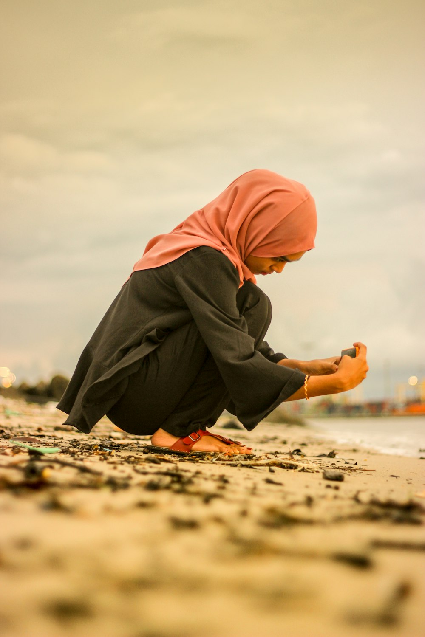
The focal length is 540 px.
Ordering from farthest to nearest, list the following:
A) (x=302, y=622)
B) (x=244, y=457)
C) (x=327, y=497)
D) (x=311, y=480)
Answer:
(x=244, y=457)
(x=311, y=480)
(x=327, y=497)
(x=302, y=622)

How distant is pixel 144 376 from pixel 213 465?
0.60m

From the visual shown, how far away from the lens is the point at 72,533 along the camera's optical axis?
106 cm

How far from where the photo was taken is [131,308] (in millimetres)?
2656

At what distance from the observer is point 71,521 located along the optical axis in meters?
1.12

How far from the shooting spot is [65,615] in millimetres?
794

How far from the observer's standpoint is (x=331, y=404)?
5834 centimetres

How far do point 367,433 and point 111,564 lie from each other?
1425 cm

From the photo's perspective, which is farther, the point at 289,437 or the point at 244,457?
the point at 289,437

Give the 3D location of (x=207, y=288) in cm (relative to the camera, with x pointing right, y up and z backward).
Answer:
(-2, 14, -252)

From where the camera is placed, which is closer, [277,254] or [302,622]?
[302,622]

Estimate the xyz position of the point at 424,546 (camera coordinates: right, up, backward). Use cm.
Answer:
(44, -47, -112)

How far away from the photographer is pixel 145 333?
2604mm

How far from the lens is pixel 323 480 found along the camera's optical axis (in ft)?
6.57

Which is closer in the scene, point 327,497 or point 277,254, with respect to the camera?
point 327,497

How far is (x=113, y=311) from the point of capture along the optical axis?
2.79 m

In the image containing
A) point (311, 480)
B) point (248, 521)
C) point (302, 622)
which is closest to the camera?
point (302, 622)

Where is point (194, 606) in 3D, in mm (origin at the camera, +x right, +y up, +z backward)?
(-28, -440, -829)

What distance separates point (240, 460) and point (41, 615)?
168 centimetres

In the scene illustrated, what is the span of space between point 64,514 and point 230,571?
41 cm

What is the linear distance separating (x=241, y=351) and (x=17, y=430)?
222cm

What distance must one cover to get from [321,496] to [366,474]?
105 cm

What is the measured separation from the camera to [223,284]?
100 inches
